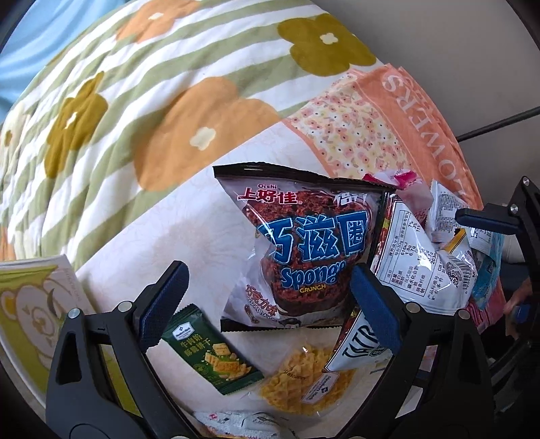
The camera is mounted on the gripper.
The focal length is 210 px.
At which pixel can you see a green cracker packet, and how far away, in inches? (212, 351), 5 inches
